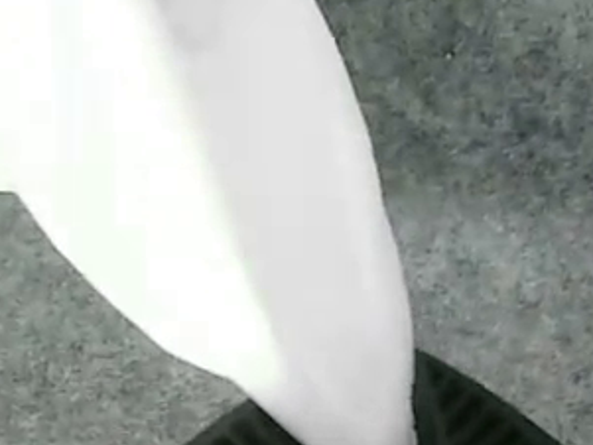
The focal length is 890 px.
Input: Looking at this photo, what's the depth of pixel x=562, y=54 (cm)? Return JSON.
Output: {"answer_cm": 16.9}
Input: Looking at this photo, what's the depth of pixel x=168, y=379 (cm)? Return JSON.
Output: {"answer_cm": 20.1}
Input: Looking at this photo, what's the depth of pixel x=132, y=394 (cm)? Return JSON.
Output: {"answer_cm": 20.3}
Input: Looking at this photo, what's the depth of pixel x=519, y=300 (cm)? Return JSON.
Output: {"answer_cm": 18.6}
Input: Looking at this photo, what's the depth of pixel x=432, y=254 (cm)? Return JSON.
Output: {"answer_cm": 18.5}
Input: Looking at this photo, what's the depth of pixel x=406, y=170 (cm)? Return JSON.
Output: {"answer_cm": 18.0}
